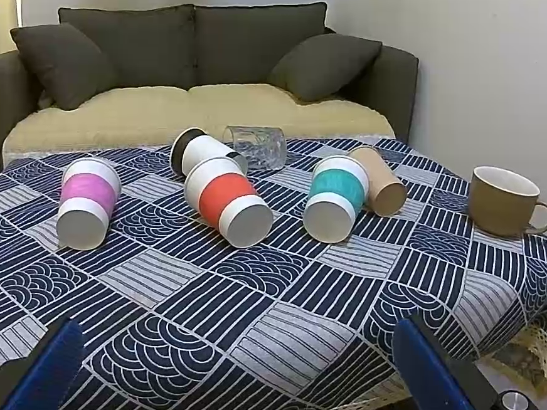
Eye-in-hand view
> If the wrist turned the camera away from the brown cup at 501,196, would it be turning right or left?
left
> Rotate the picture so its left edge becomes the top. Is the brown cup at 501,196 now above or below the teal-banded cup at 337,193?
below
